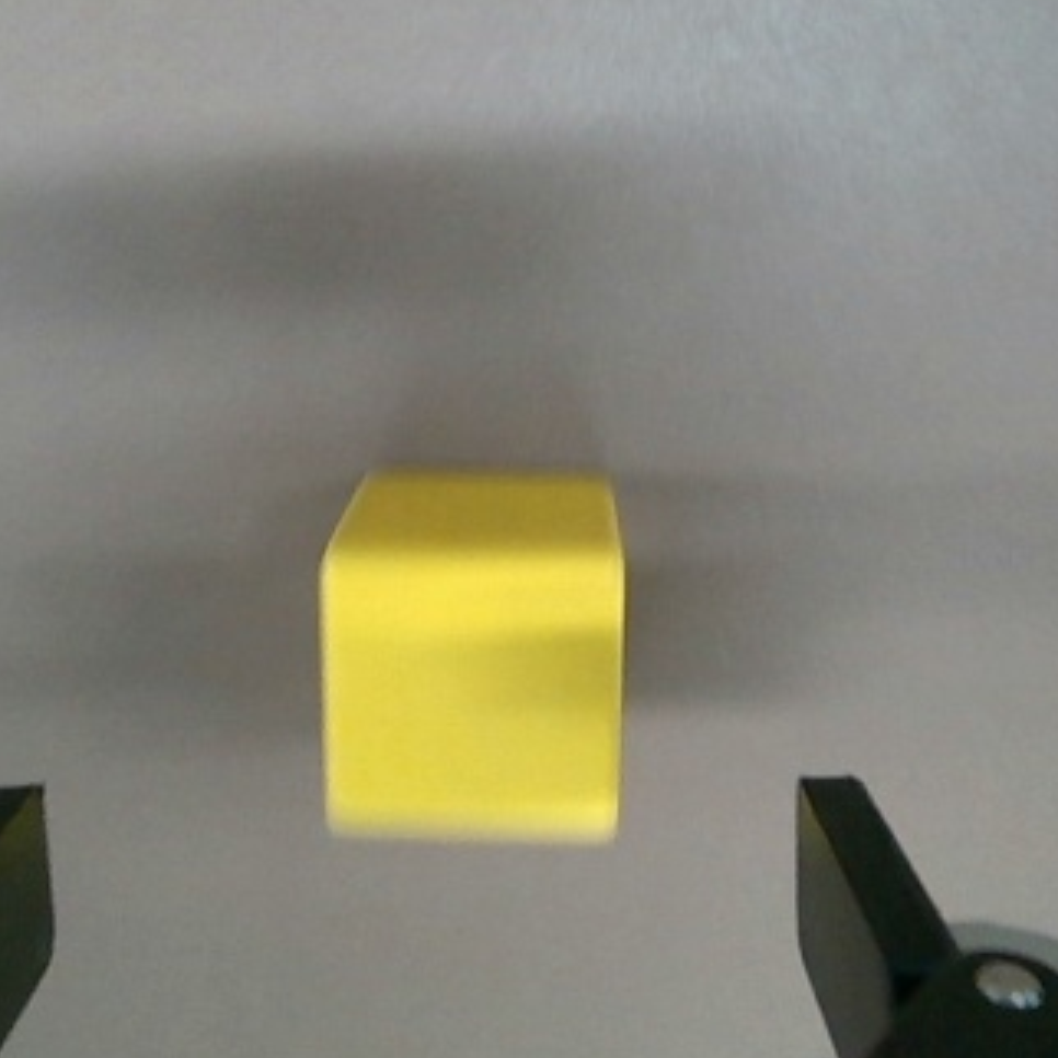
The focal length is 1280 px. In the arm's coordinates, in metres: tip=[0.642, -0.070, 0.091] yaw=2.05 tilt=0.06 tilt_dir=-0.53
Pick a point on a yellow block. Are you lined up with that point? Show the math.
Yellow block: at (474, 589)
Where the gripper would land: (449, 679)
Gap right in the picture ≈ 0.004 m
Gap up in the picture ≈ 0.015 m
Picture right, in the arm's axes = (cos(yaw), sin(yaw)) = (cos(2.05), sin(2.05)) = (-0.461, 0.887)
Picture up, in the arm's axes = (-sin(yaw), cos(yaw)) = (-0.887, -0.461)
Move = gap right × picture right + gap up × picture up = 0.004 × (-0.461, 0.887) + 0.015 × (-0.887, -0.461) = (-0.015, -0.003) m
Goal = tip + move = (0.642, -0.070) + (-0.015, -0.003) = (0.627, -0.073) m
Distance to move = √((-0.015)² + (-0.003)²) = 0.015 m
Lined up (within 0.02 m)? 0.015 < 0.02, so yes
